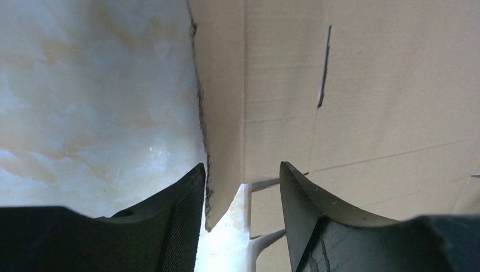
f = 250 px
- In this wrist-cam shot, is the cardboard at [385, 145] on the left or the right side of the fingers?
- Right.
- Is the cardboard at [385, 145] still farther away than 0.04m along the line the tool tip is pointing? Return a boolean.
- true
